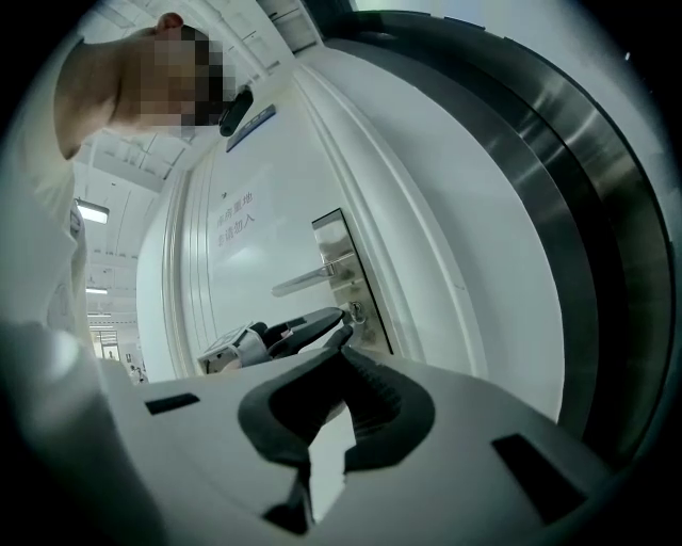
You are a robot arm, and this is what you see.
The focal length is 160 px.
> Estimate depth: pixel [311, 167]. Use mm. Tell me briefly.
The z-distance from the camera to pixel [311, 167] is 365 millimeters.
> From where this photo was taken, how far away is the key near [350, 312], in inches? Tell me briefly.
The distance between the lens and the key near [350, 312] is 11.0 inches.
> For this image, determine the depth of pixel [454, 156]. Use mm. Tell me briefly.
Seen from the camera, pixel [454, 156] lies at a depth of 235 millimeters.
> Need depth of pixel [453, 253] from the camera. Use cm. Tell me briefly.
The distance between the lens and pixel [453, 253] is 22.7 centimeters.
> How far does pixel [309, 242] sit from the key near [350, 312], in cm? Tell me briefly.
A straight line from the key near [350, 312] to pixel [309, 242] would be 16.8 centimeters long.
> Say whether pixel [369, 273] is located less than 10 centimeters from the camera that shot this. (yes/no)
no
